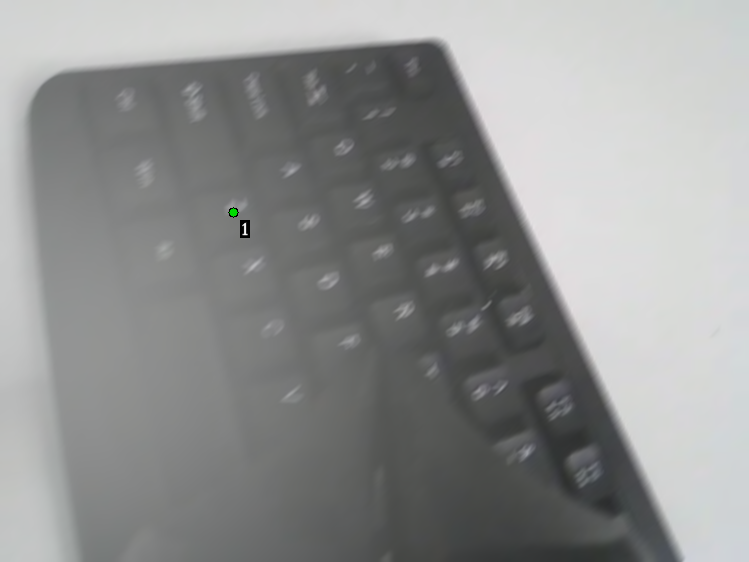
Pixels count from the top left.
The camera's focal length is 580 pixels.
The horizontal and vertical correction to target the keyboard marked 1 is 41 millimeters to the left and 28 millimeters up.
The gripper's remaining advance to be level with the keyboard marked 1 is 57 millimeters.
